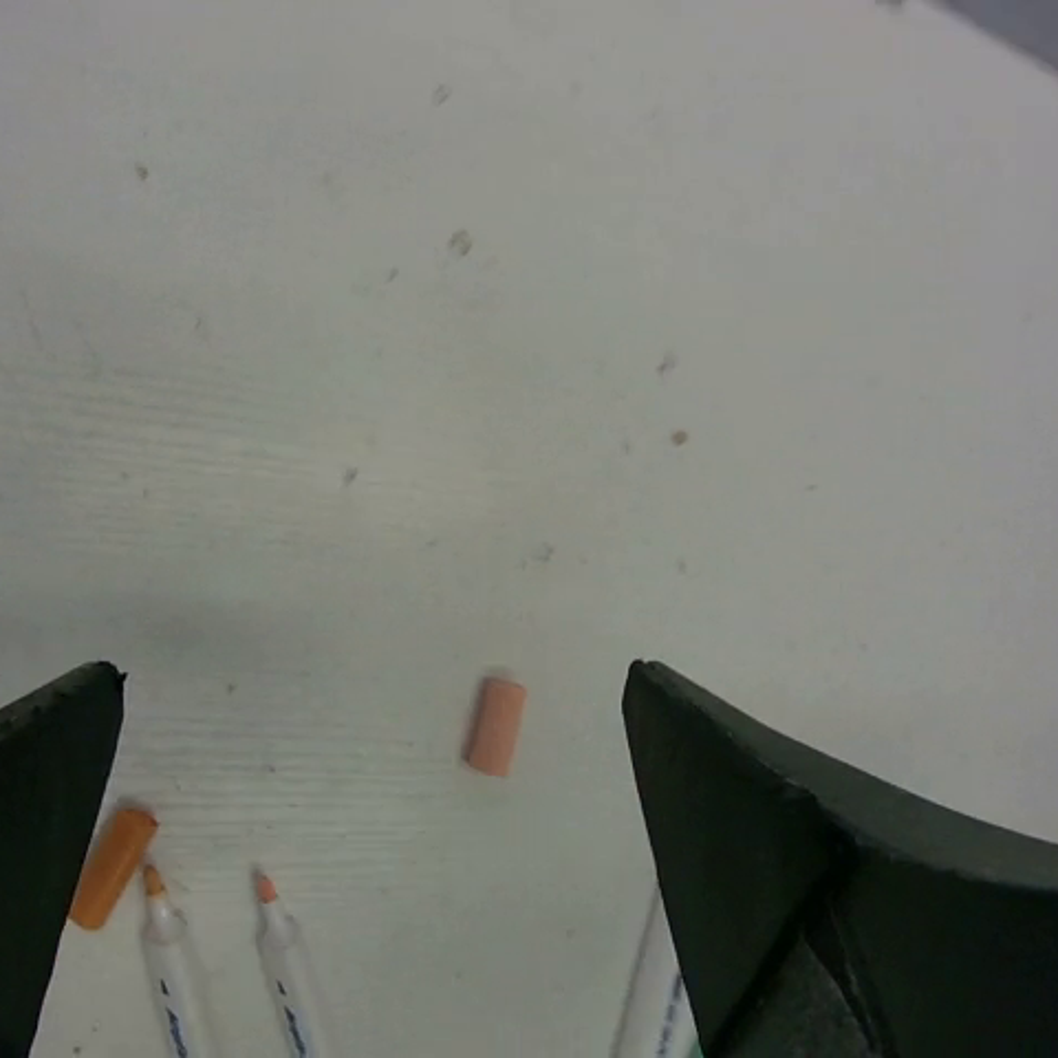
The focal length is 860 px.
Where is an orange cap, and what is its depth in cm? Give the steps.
Pixel: (115, 858)
Edge pixels: (81, 923), (139, 809)
Size in pixels = √((139 − 81)² + (923 − 809)²) = 128 px
Real size ≈ 3.3 cm
Depth = focal length × real size ÷ size in pixels = 860 × 3.3 ÷ 128 = 22.2 cm
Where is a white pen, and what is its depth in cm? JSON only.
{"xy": [179, 986], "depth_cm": 24.2}
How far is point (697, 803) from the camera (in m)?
0.112
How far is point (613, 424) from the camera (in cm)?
30.3
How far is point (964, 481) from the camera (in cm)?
38.7
